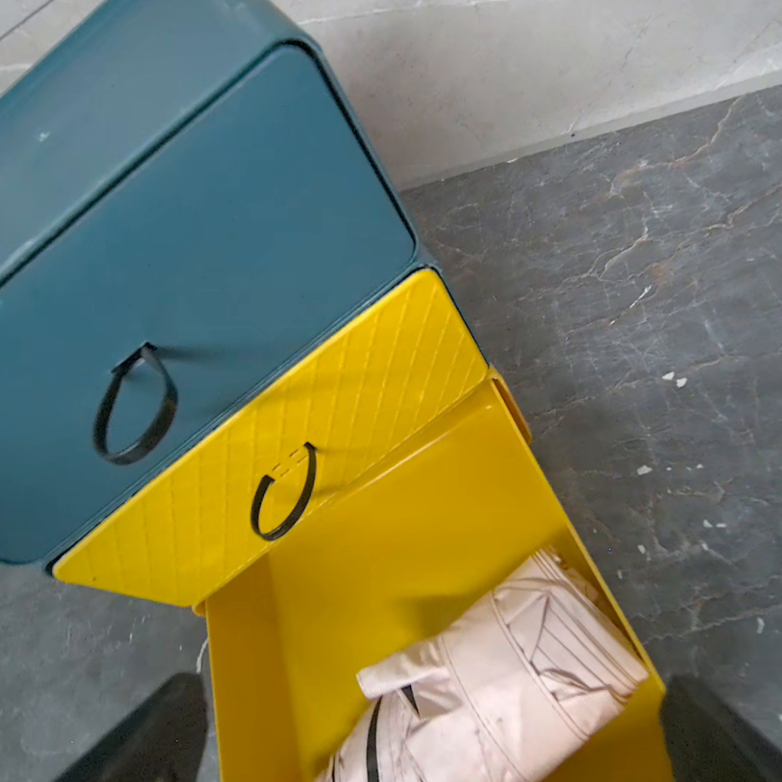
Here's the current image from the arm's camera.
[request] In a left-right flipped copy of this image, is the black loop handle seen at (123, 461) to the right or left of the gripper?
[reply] right
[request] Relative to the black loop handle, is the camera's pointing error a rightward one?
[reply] yes
